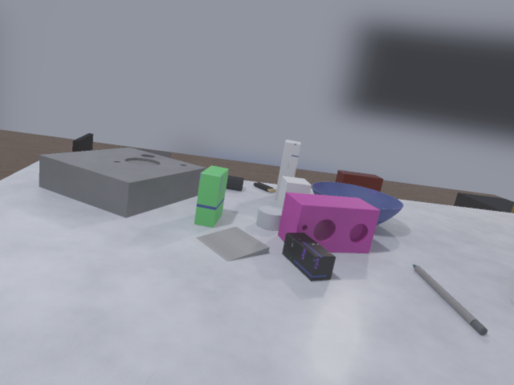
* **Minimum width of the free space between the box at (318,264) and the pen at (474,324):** 10.6 cm
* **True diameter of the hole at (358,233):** 2.4 cm
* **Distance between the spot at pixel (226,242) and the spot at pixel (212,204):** 5.6 cm
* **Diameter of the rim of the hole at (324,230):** 2.7 cm
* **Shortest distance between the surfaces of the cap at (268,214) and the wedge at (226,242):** 4.1 cm
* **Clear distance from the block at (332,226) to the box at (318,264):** 0.4 cm
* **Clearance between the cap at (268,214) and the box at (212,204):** 4.5 cm
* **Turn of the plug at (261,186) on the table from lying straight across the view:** 47°
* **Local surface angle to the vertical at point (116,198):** 0°
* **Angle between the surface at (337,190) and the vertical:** 33°
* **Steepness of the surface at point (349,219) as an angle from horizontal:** 90°
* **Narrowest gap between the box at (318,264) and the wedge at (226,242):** 1.5 cm
